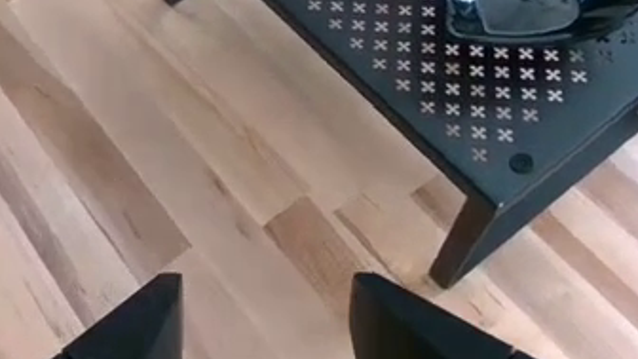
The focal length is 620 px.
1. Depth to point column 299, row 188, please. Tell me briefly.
Point column 299, row 188 is at a depth of 16.8 inches.
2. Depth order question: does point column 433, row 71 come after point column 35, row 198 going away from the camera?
no
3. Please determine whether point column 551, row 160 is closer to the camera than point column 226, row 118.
yes
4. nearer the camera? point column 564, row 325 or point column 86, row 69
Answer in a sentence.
Of point column 564, row 325 and point column 86, row 69, the one in front from the camera's view is point column 564, row 325.
